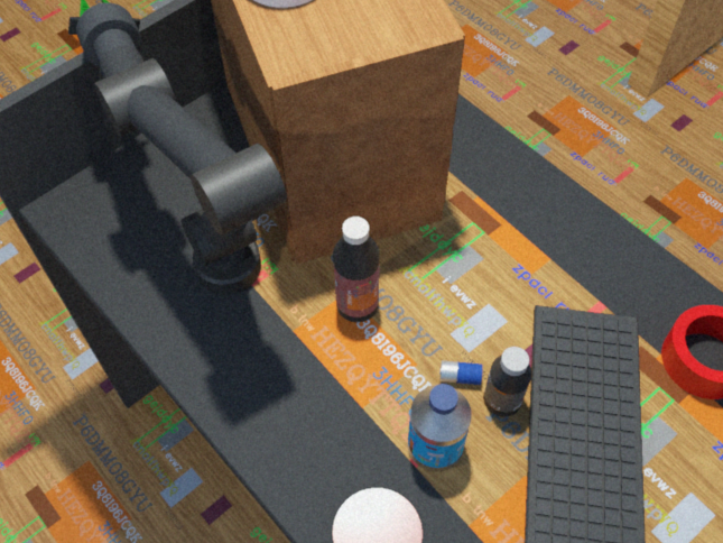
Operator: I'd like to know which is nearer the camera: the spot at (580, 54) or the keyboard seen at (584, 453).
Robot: the keyboard seen at (584, 453)
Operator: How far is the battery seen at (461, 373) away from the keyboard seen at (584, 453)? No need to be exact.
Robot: 0.17 metres
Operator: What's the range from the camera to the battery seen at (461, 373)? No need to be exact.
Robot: 1.07 metres
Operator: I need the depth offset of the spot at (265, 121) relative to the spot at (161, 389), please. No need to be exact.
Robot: -0.84 metres
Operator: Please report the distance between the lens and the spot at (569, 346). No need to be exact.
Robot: 1.09 metres
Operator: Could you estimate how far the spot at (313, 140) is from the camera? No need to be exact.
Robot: 0.98 metres
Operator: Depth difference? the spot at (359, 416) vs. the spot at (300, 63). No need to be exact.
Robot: 0.15 metres
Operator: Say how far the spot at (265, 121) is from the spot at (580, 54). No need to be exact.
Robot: 1.59 metres
